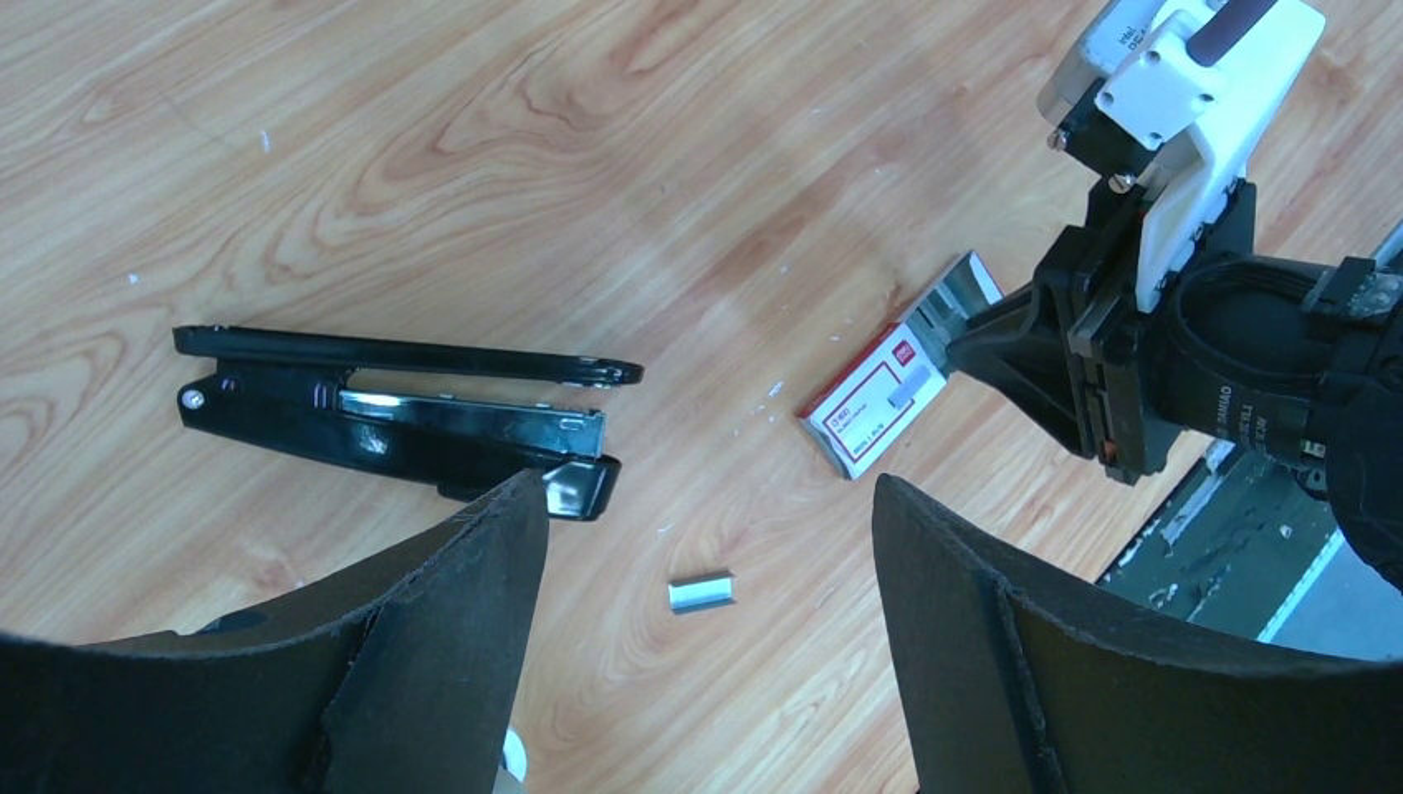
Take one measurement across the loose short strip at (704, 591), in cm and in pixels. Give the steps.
Actual span ≈ 3.0 cm
Edges: (669, 599), (734, 586)
Apparent span = √((734 − 669)² + (599 − 586)²) = 66 px
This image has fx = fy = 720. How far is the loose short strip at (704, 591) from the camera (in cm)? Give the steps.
Depth = focal length × actual span / apparent span = 720 × 3.0 / 66 = 32.7 cm
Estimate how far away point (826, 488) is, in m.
0.337
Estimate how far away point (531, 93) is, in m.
0.282
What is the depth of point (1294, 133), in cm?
43.8
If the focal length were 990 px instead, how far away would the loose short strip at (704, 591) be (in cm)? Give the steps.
Depth = focal length × actual span / apparent span = 990 × 3.0 / 66 = 45.0 cm
